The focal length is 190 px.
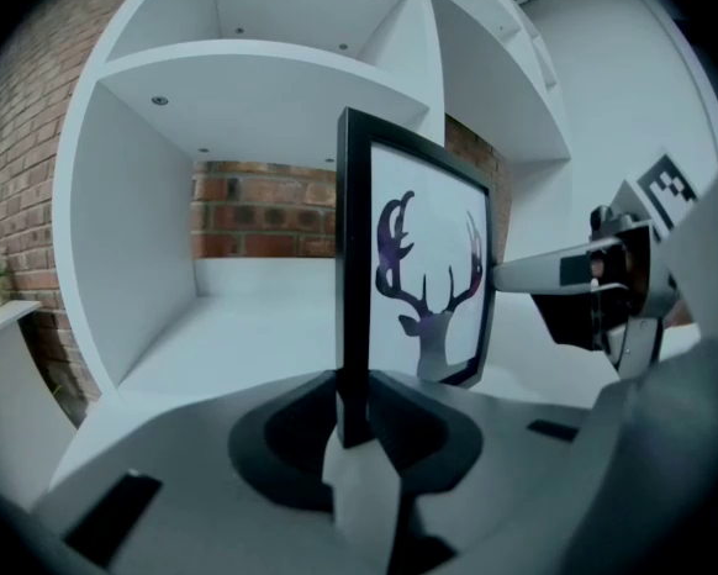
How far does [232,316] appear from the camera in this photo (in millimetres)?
227

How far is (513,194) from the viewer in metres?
0.576

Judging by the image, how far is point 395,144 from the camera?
0.100 m

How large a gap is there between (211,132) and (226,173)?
19.7cm

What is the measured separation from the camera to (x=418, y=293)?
0.120 m

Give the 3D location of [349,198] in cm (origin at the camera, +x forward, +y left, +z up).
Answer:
(9.4, 0.5, 4.8)

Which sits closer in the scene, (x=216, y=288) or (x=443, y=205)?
(x=443, y=205)

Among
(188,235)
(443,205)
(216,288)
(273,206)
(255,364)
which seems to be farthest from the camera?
(273,206)

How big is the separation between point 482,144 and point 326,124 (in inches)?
30.80

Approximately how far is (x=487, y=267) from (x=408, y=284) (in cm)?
8.8

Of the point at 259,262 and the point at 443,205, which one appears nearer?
the point at 443,205

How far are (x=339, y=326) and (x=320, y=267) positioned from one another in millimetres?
267

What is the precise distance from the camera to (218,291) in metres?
0.283

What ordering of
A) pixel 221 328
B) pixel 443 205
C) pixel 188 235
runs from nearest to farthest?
pixel 443 205 < pixel 221 328 < pixel 188 235

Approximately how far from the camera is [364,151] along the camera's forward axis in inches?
3.70

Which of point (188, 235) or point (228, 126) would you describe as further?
point (188, 235)

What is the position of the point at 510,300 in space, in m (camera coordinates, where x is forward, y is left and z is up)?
(0.466, -0.445, -0.041)

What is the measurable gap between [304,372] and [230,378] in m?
0.065

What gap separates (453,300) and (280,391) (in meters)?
0.127

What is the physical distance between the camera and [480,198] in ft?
0.442

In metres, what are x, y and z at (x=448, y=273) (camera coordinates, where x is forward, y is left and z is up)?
(0.129, -0.065, 0.010)

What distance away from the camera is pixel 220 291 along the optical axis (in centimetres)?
28.4

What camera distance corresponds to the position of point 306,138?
17.8 centimetres
